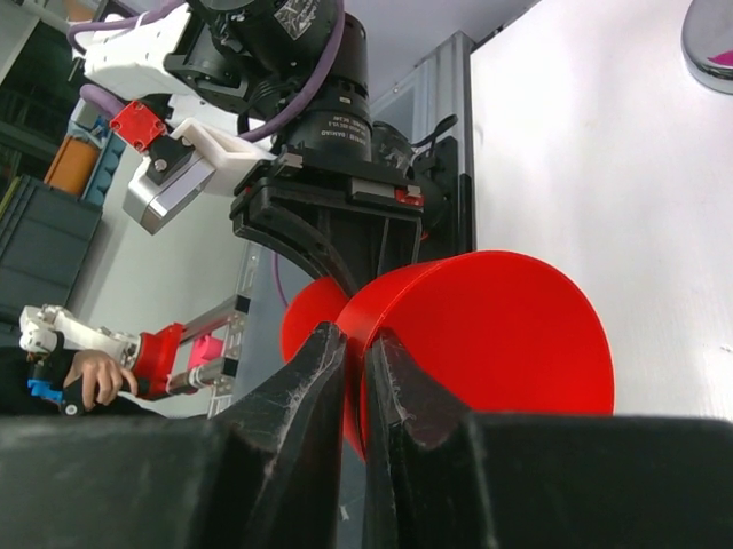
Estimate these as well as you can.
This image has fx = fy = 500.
1. Give me the depth of the point at (x=260, y=111).
31.1cm
2. Could you check which is nearer to the camera, the point at (x=675, y=165) or the point at (x=397, y=183)?
The point at (x=397, y=183)
3. I need the depth offset of the point at (x=195, y=302) relative to the point at (x=339, y=33), please.
203.6cm
